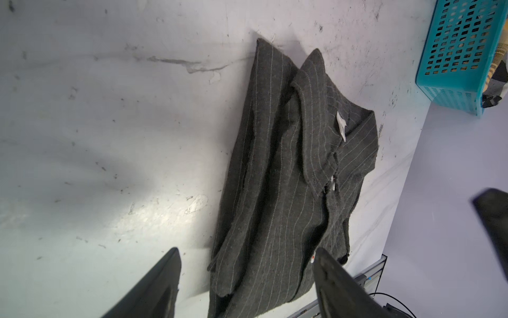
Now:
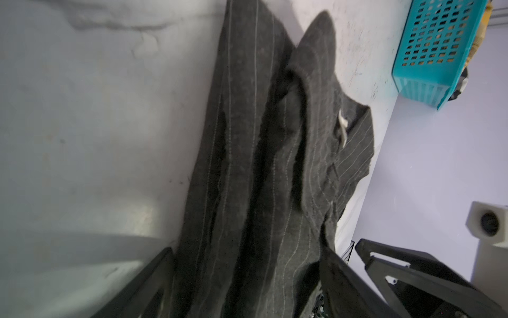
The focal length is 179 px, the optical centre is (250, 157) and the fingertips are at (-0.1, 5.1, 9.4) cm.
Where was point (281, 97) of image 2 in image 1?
[286, 102]
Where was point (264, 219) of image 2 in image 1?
[275, 174]
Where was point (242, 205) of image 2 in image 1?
[261, 160]
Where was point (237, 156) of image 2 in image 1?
[259, 132]
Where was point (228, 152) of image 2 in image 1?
[254, 132]
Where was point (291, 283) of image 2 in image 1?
[300, 240]
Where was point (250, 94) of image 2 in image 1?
[267, 100]
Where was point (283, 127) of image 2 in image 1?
[288, 119]
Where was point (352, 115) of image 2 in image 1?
[355, 118]
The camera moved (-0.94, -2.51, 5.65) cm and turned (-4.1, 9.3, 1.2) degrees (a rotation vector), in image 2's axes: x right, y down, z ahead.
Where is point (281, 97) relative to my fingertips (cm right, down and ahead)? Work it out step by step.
Match in image 1: (286, 102)
Lens distortion: small
Without the rotation = (286, 102) rotated by (4.1, -9.3, -1.2) degrees = (256, 88)
Disparity in x = 256 − 281 = -25 px
Pixels from centre = 256 − 250 = 6 px
Depth = (focal length × move right − pixels from centre × move ahead) ÷ disparity = (179 × (-0.94) − 6 × 5.65) ÷ (-25) = (-168.26 − 33.9) ÷ (-25) = -202.16 ÷ (-25) = 8.1 cm
Right of the camera ≈ 1.4 cm
Down from the camera ≈ -2.5 cm
From the fingertips = (right, down, depth) − fingertips = (1.4, -2.5, 8.1) − (-0.1, 5.1, 9.4) = (1.5, -7.6, -1.3) cm
Between the fingers? no
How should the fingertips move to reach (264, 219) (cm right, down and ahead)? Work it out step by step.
Match in image 1: (275, 174)
Lens distortion: small
Without the rotation = (275, 174) rotated by (4.1, -9.3, -1.2) degrees = (246, 161)
Disparity in y = 161 − 219 = -58 px
Pixels from centre = 161 − 157 = 4 px
Depth = (focal length × move down − pixels from centre × move ahead) ÷ disparity = (179 × (-2.51) − 4 × 5.65) ÷ (-58) = (-449.29 − 22.6) ÷ (-58) = -471.89 ÷ (-58) = 8.1 cm
Right of the camera = (x − centre x) × depth ÷ focal length = (264 − 250) × 8.1 ÷ 179 = 0.6 cm
Down from the camera = (y − centre y) × depth ÷ focal length = (219 − 157) × 8.1 ÷ 179 = 2.8 cm
From the fingertips = (right, down, depth) − fingertips = (0.6, 2.8, 8.1) − (-0.1, 5.1, 9.4) = (0.7, -2.3, -1.3) cm
Between the fingers? no
